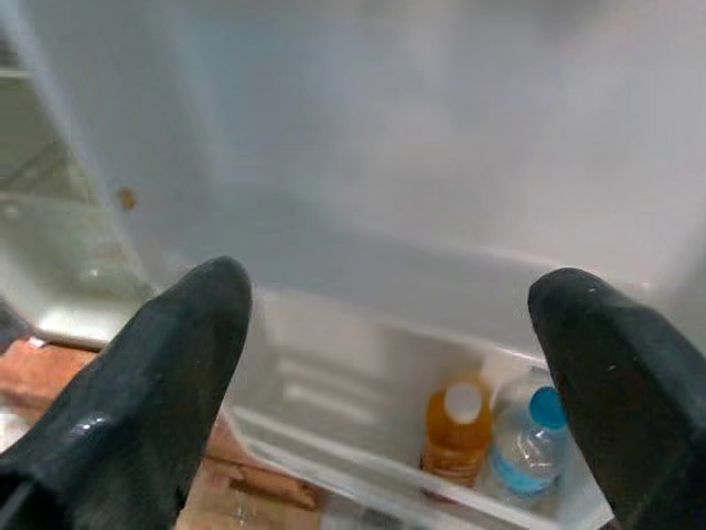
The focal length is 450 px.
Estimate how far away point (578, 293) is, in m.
0.08
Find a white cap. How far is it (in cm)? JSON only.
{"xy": [464, 400], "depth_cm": 38.4}
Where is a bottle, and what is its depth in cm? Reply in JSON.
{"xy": [523, 466], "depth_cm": 37.1}
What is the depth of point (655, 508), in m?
0.06
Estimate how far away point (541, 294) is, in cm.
9.7
